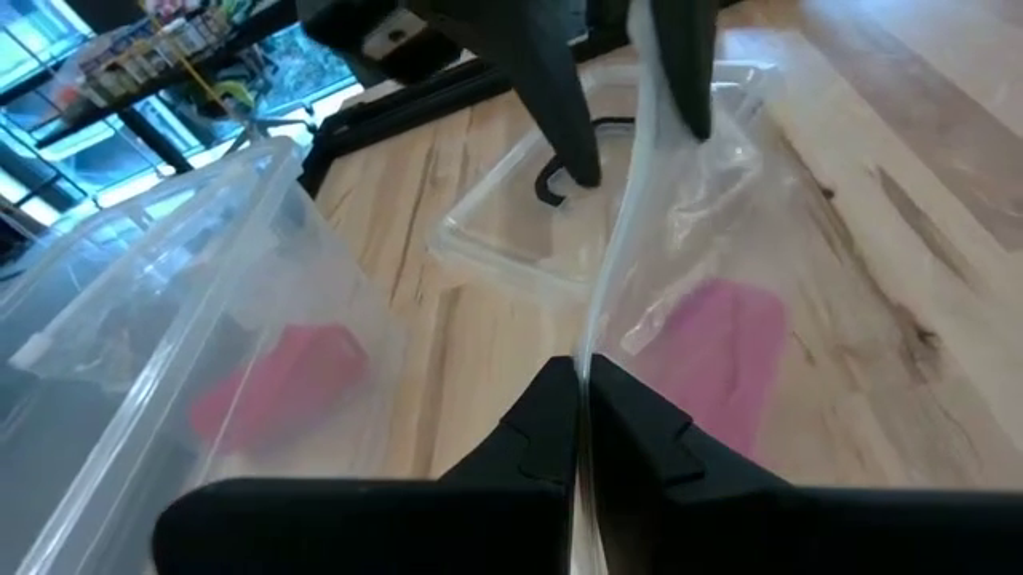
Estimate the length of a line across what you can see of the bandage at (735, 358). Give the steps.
True size ≈ 6.8 cm
Edges: (671, 310), (773, 387)
Apparent size = √((773 - 671)² + (387 - 310)²) = 128 px
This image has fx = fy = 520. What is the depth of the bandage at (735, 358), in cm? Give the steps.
Distance = focal length · true size / apparent size = 520 · 6.8 / 128 = 27.6 cm
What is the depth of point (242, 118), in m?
3.091
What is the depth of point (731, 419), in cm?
24.0
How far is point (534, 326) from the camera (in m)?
0.326
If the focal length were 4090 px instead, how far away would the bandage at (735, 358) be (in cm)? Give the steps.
Distance = focal length · true size / apparent size = 4090 · 6.8 / 128 = 217.3 cm
